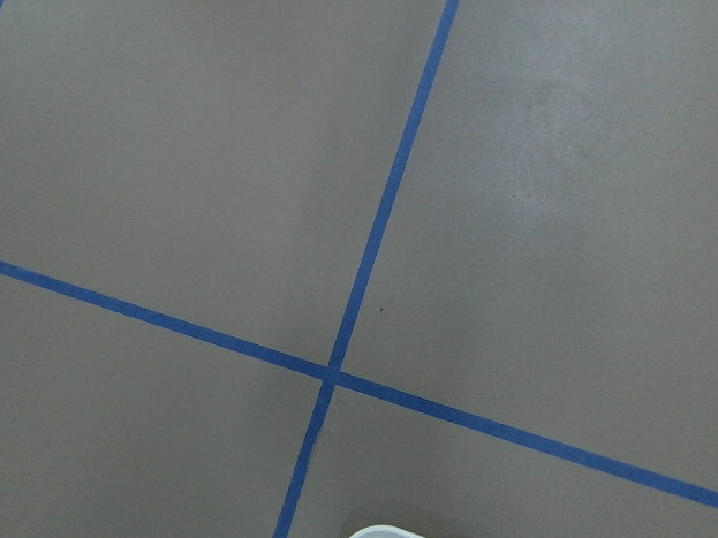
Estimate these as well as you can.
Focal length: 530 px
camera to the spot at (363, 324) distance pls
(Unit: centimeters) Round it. It's about 39 cm away.
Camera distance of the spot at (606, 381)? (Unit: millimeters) It's about 369 mm away.
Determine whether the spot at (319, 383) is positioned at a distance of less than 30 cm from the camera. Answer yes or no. No
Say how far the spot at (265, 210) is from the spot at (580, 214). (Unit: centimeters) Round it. They're about 24 cm apart.
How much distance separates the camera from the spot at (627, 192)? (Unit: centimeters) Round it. It's about 39 cm away.
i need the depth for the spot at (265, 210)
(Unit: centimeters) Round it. 42 cm or so.
